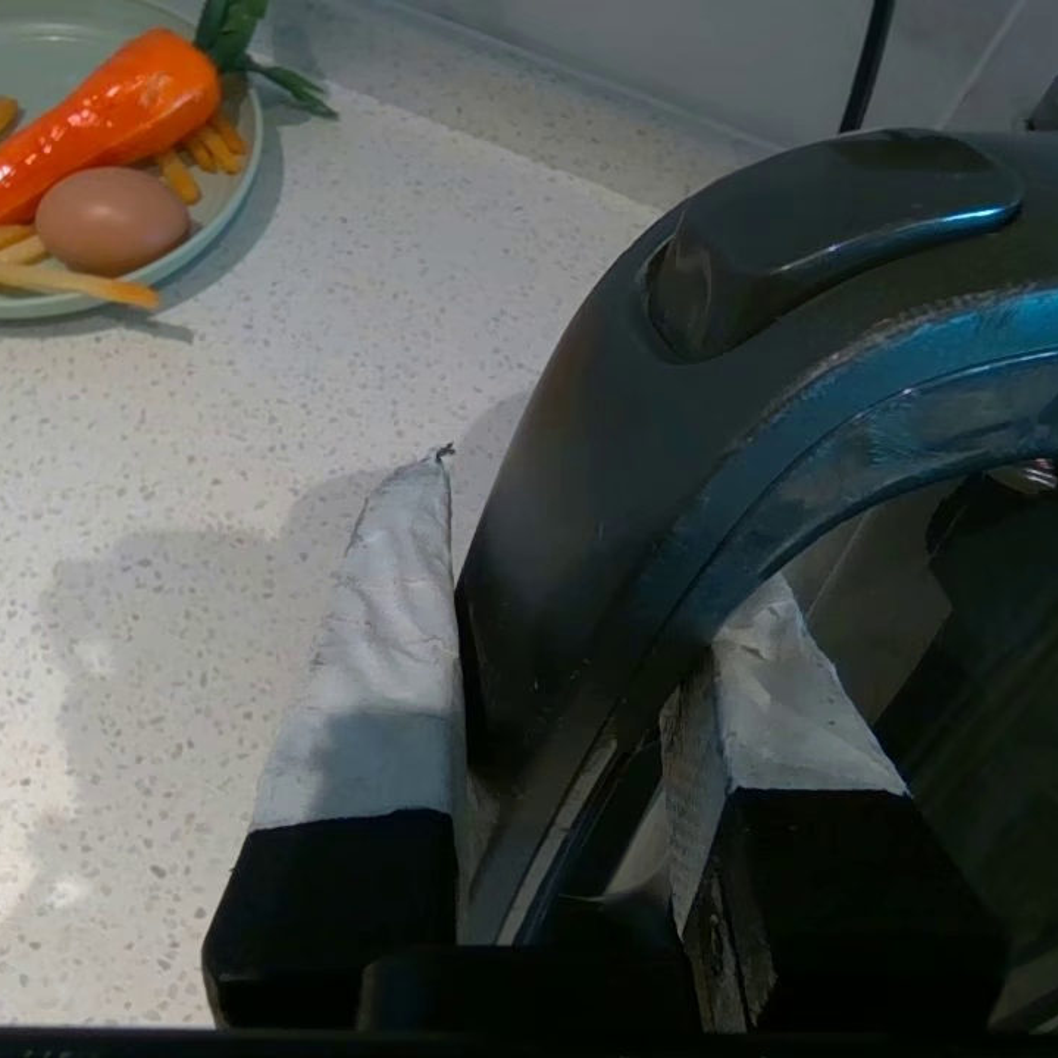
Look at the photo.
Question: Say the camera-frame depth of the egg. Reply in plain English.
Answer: The egg sits 0.380 m from the camera.

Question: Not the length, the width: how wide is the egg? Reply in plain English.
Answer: A grasp on the egg requires a jaw opening of about 0.054 m.

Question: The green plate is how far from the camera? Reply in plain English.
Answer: The camera depth at the green plate is 0.445 m.

